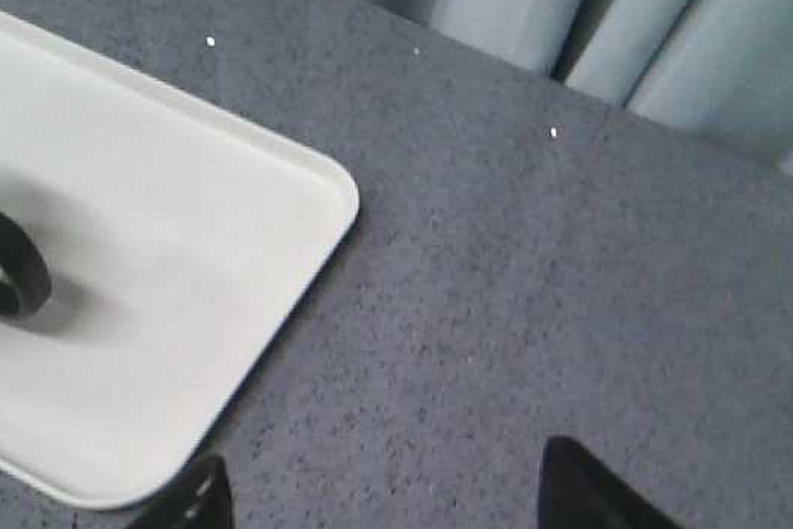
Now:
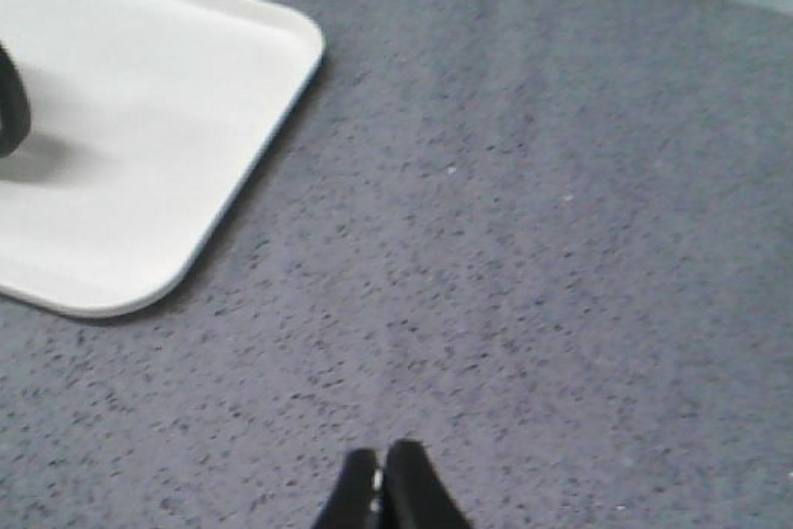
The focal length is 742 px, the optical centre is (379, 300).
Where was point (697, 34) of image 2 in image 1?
[747, 216]
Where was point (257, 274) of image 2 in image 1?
[258, 465]
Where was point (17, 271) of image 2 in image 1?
[22, 439]
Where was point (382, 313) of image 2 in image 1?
[378, 527]
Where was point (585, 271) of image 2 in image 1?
hidden
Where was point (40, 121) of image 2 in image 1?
[64, 262]
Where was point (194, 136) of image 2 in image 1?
[218, 293]
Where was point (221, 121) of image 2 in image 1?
[248, 277]
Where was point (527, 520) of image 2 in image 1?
out of view
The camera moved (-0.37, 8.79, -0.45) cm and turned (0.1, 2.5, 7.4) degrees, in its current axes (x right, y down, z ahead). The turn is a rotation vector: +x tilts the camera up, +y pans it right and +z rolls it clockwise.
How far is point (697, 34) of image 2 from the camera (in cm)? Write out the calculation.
In image 1: (747, 216)
Lens distortion: small
Corrected for the turn = (747, 216) rotated by (-0.1, -2.5, -7.4) degrees = (694, 175)
Parallax in y = 175 - 34 = 141 px
Pixels from centre = 175 - 300 = -125 px
Depth = (focal length * move down - pixels from centre * move ahead) / parallax = (742 * 8.79 - (-125) * (-0.45)) / 141 = (6522.18 - 56.25) / 141 = 6465.93 / 141 = 45.9 cm
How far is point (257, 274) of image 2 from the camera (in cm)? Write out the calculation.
In image 1: (258, 465)
Lens distortion: small
Corrected for the turn = (258, 465) rotated by (-0.1, -2.5, -7.4) degrees = (247, 484)
Parallax in y = 484 - 274 = 210 px
Pixels from centre = 484 - 300 = 184 px
Depth = (focal length * move down - pixels from centre * move ahead) / parallax = (742 * 8.79 - 184 * (-0.45)) / 210 = (6522.18 - (-82.8)) / 210 = 6604.98 / 210 = 31.5 cm
